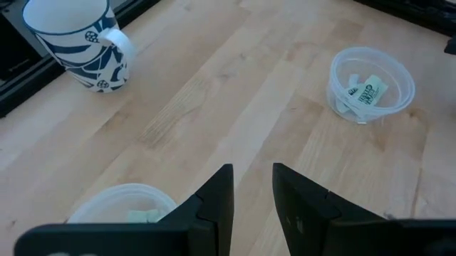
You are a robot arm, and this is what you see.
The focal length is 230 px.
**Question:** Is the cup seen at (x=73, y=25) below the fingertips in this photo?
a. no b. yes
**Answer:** a. no

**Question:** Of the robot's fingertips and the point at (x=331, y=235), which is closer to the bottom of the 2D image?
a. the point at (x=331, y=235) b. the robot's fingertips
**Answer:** a. the point at (x=331, y=235)

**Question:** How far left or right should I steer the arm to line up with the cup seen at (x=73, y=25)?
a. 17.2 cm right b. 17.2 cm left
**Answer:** b. 17.2 cm left

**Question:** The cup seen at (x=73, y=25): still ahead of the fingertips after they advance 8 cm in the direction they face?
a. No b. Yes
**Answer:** b. Yes

